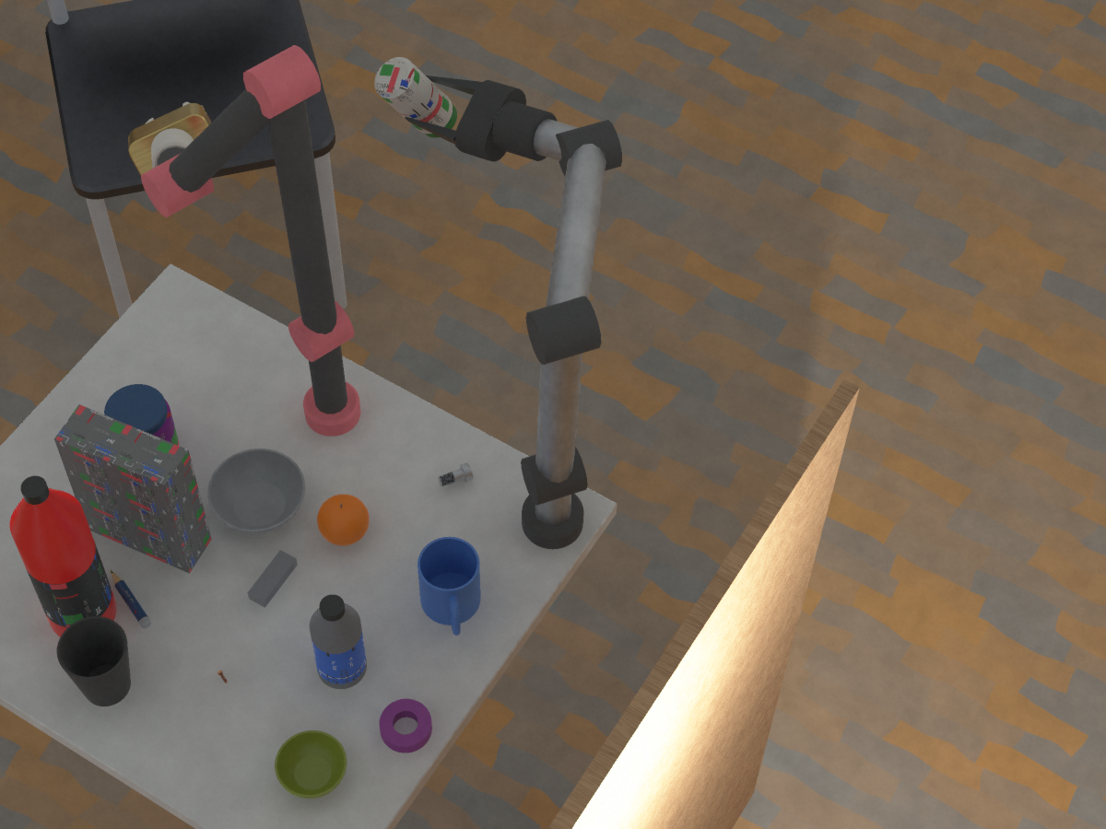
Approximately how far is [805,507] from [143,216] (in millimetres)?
1932

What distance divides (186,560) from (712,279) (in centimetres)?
145.3

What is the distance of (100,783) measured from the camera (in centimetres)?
311.6

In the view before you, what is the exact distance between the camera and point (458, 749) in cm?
315.9

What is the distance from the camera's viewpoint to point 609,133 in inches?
97.68

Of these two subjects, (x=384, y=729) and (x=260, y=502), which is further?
(x=260, y=502)

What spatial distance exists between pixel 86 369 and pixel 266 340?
0.254 meters

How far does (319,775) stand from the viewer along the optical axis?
241.8 centimetres

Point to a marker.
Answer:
(131,601)

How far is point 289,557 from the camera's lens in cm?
257.1

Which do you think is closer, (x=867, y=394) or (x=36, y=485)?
(x=36, y=485)

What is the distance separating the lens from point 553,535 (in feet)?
8.452

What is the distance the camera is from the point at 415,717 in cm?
245.5

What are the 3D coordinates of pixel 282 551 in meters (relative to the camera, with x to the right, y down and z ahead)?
(-0.355, 0.180, 2.576)

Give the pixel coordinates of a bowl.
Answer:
(256, 490)

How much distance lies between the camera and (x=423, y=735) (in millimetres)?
2433

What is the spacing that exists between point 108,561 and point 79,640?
0.555ft

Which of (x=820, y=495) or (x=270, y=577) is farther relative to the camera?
(x=270, y=577)

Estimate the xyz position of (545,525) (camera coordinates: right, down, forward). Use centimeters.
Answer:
(-1.0, 14.6, 258.4)
